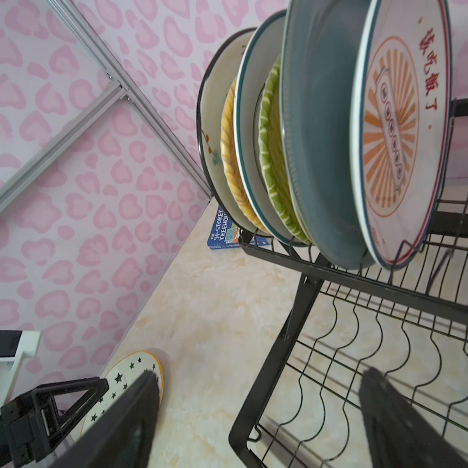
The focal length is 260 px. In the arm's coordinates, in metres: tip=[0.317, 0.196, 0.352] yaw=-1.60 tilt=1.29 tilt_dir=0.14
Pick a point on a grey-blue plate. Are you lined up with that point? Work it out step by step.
Grey-blue plate: pixel (324, 25)
Going straight down, the gripper lands: below the picture
Error right in the picture ≈ 0.073 m
Error up in the picture ≈ 0.163 m
Picture right, in the arm's axes = (cos(yaw), sin(yaw)) = (cos(-1.60), sin(-1.60)) = (-0.029, -1.000)
Picture up, in the arm's axes = (-sin(yaw), cos(yaw)) = (1.000, -0.029)
Move = error right × picture right + error up × picture up = 0.073 × (-0.029, -1.000) + 0.163 × (1.000, -0.029) = (0.161, -0.078) m
Target = tip + move = (0.317, 0.196) + (0.161, -0.078) = (0.478, 0.118) m
Distance to move = √(0.161² + (-0.078)²) = 0.179 m
Lined up (within 0.02 m)? 0.179 ≥ 0.02, so no
